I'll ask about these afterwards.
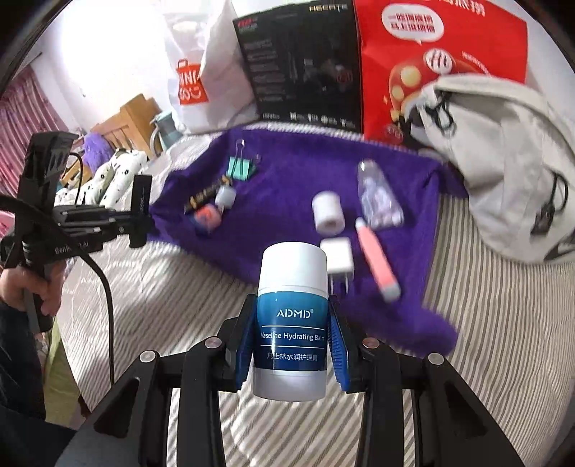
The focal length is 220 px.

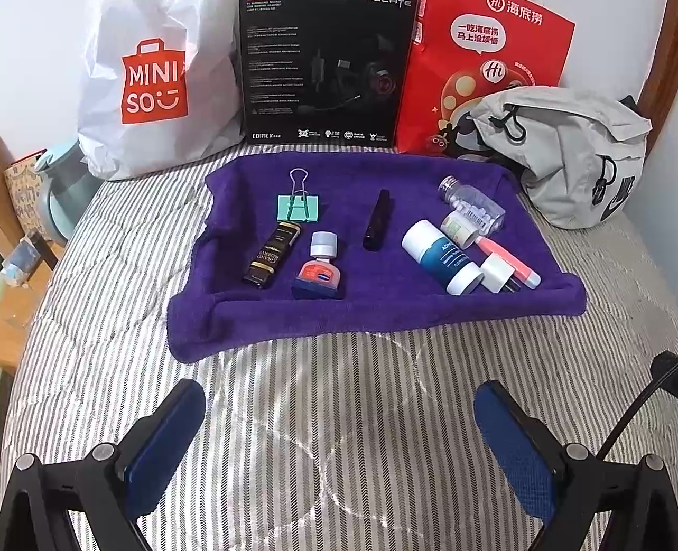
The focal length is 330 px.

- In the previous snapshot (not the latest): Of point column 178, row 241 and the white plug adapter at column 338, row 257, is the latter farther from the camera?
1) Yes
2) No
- 2)
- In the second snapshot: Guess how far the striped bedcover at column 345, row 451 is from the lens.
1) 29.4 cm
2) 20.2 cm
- 2)
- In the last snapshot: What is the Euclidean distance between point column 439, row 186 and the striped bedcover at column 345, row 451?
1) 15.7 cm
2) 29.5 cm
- 2)
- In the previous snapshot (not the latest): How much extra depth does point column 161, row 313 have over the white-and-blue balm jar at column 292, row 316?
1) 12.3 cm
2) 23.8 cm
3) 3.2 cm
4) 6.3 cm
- 1)
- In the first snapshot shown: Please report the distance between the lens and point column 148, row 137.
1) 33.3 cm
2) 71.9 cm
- 2)
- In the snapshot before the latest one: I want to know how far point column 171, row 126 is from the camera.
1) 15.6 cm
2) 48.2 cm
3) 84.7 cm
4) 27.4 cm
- 2)
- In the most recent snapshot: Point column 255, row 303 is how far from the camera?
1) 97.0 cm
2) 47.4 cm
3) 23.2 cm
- 3)
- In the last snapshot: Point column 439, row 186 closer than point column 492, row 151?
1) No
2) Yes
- 2)
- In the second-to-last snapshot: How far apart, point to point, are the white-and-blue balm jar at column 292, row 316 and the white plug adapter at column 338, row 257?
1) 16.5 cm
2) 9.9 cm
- 2)
